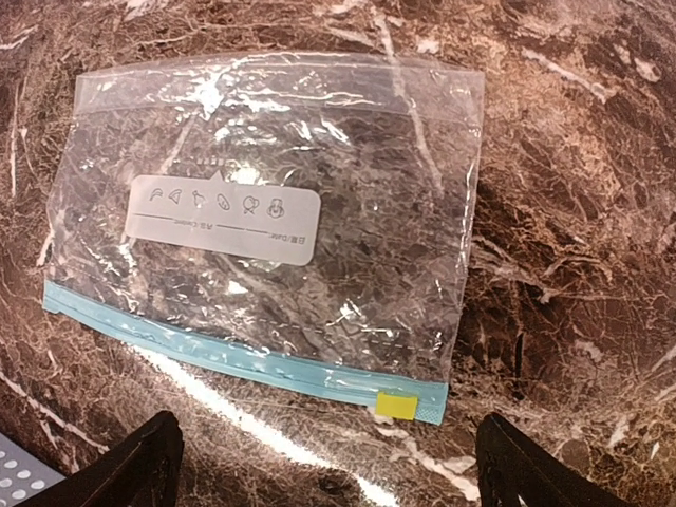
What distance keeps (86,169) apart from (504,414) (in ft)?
0.723

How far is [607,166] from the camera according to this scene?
0.112m

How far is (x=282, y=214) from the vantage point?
133mm

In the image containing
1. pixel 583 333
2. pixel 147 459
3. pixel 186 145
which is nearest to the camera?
pixel 147 459

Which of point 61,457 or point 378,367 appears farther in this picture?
point 61,457

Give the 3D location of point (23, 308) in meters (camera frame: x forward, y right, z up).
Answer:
(0.162, -0.181, -0.032)

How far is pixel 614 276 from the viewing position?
0.112 m

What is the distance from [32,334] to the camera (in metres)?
0.160

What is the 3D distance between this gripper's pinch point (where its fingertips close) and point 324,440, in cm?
4.2

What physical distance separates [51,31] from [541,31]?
0.295 metres

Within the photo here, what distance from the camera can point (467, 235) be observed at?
0.402ft

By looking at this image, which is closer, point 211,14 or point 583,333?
point 583,333

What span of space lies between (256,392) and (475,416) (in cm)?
8.6

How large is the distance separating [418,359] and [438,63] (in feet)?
0.373

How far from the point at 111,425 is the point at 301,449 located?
102mm

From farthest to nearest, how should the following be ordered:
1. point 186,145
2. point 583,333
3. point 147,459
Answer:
1. point 186,145
2. point 583,333
3. point 147,459

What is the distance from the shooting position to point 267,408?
0.134m

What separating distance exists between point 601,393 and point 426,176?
11.5 centimetres

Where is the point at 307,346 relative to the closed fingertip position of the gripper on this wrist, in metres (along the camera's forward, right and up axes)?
(0.038, -0.008, 0.018)

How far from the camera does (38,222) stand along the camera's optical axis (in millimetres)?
159

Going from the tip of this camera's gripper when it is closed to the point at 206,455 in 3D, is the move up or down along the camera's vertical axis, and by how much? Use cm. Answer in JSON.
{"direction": "down", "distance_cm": 3.8}

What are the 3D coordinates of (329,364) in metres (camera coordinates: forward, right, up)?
(0.130, 0.000, -0.041)

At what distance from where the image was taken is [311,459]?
131mm

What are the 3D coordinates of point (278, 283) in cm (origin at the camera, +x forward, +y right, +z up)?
(13.4, -1.8, -1.1)

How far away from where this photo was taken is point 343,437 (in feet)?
0.423

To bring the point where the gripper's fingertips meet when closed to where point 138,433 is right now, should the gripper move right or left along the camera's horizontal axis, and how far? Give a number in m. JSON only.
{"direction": "left", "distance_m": 0.049}

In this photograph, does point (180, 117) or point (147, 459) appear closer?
point (147, 459)
